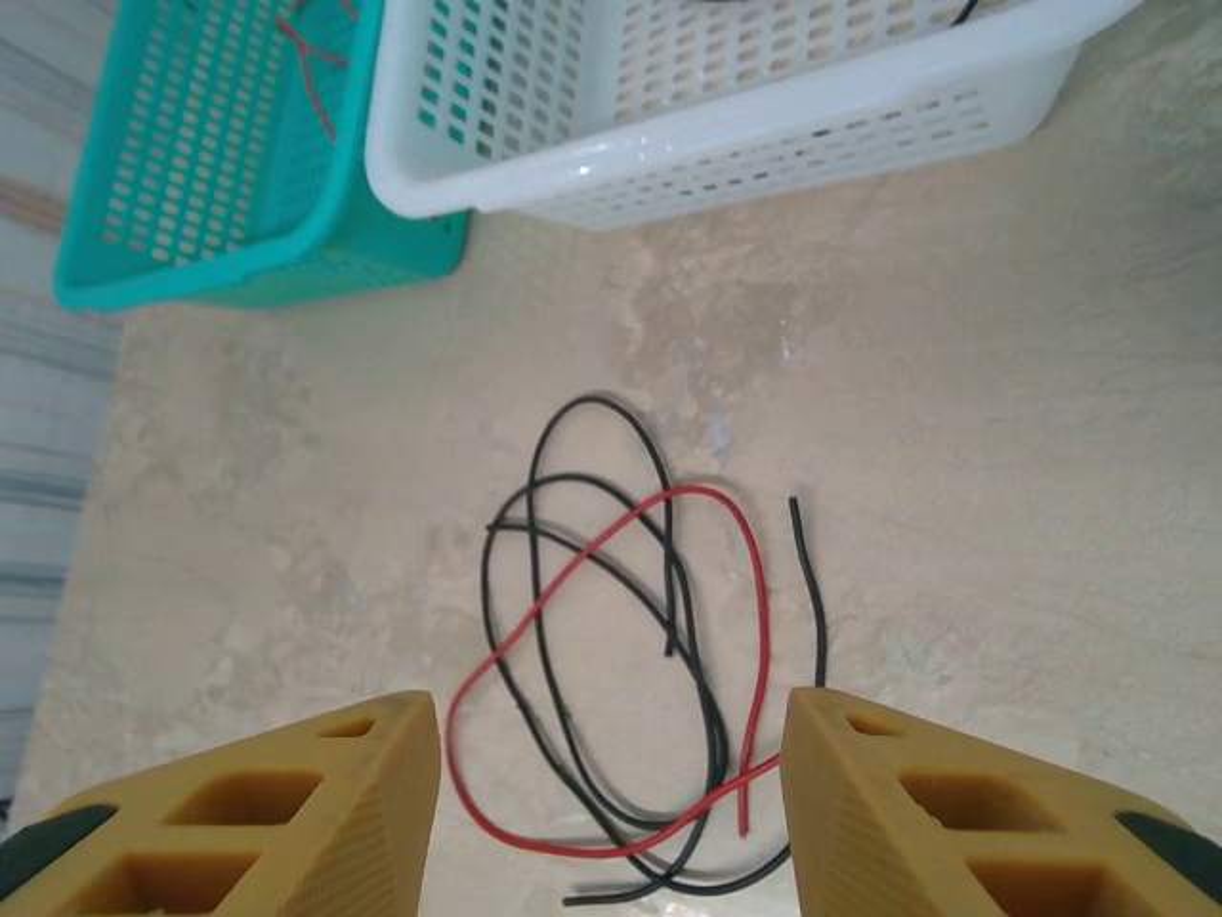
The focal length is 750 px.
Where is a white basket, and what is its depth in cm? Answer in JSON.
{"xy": [583, 113], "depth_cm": 36.2}
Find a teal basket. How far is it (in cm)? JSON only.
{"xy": [214, 195], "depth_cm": 49.5}
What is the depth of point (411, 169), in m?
0.288
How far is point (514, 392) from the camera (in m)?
0.369
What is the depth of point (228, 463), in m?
0.490
